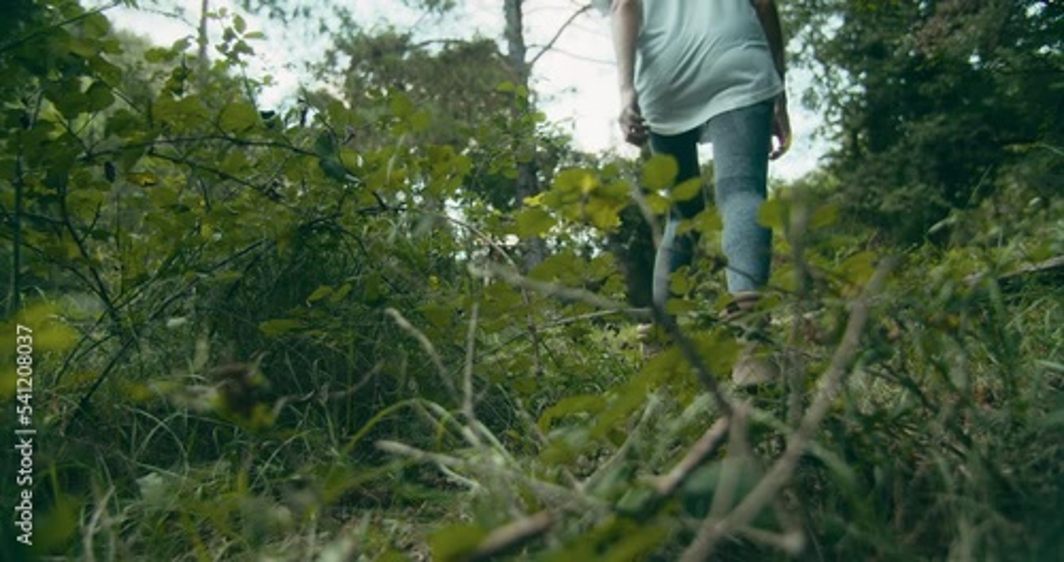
The real-world width of the blue jeans at pixel [730, 199] is close to 0.36 m.
From the lens, the bare branch in foreground at pixel [692, 458] is about 2.06 m away.
